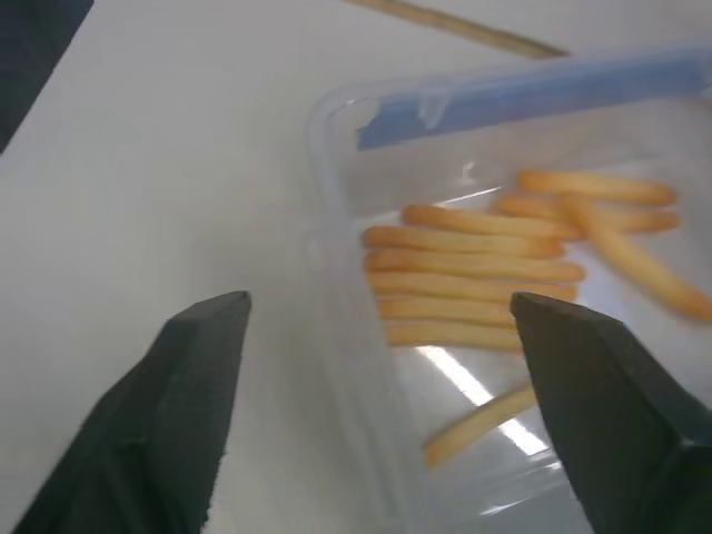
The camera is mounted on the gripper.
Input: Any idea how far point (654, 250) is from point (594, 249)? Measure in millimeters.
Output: 27 mm or so.
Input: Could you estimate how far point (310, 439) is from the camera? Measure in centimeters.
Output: It's about 15.0 cm away.
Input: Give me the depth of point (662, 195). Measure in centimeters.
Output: Approximately 19.3 cm.
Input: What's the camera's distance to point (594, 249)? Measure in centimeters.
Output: Depth: 18.6 cm.
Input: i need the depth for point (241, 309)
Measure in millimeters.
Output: About 96 mm from the camera.
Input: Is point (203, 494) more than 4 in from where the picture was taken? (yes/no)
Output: no
